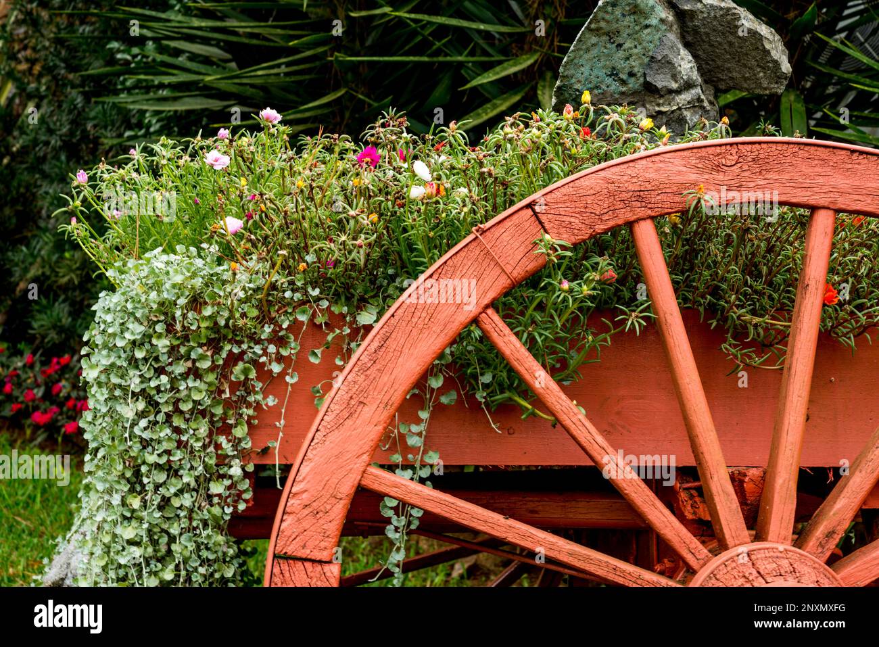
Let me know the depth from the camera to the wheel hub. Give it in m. approx. 1.36 metres
